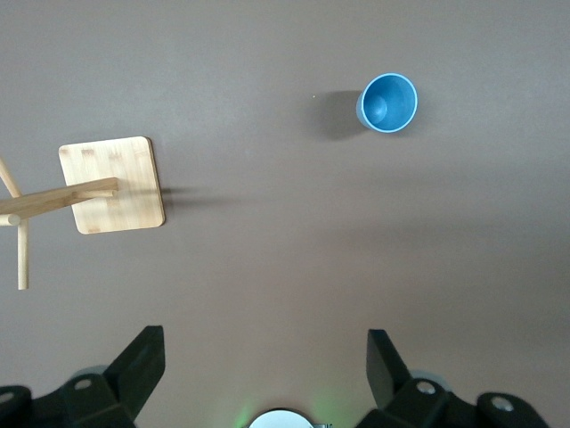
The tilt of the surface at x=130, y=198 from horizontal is 0 degrees.
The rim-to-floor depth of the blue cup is 4 inches.
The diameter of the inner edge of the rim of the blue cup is 3 inches.
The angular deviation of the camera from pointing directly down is 12 degrees.
